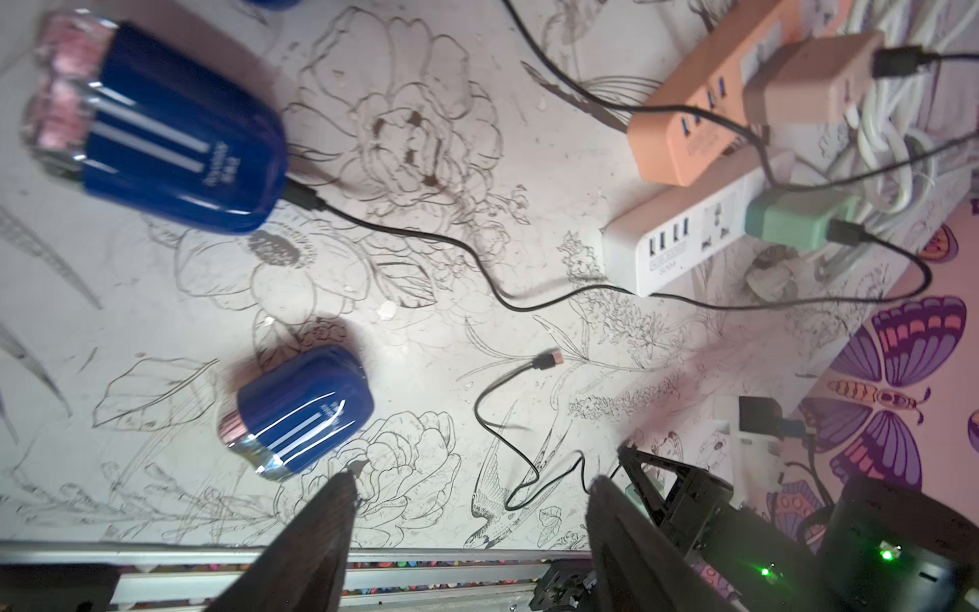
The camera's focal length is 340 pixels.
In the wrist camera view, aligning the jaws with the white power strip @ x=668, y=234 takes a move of 13.5 cm right and 1.9 cm up.
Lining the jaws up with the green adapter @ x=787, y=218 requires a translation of 21.9 cm right and 2.8 cm up.
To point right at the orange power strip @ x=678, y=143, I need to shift 12.5 cm right and 7.3 cm up.
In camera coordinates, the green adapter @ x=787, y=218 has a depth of 23.9 cm.
